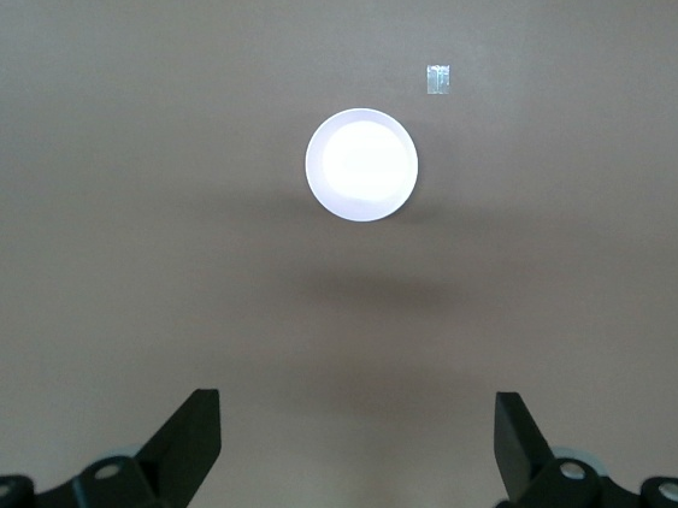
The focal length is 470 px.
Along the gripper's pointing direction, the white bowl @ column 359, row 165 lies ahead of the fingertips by 39 cm.
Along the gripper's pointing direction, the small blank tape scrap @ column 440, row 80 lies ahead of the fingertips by 37 cm.
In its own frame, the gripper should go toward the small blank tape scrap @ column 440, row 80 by 7 cm right and 19 cm up.
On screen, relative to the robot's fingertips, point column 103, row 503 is lower.
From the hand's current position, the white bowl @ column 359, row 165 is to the left.
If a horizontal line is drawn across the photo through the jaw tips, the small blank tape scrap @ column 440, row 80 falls above it.
